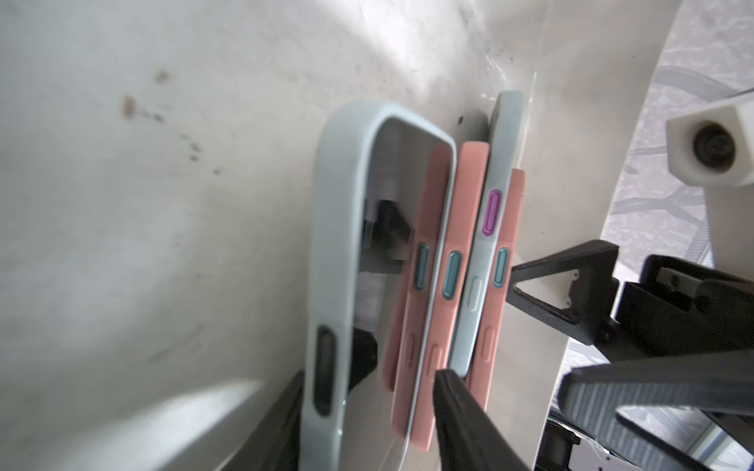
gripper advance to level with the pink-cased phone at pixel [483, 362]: 2 centimetres
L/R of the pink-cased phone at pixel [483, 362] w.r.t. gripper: right
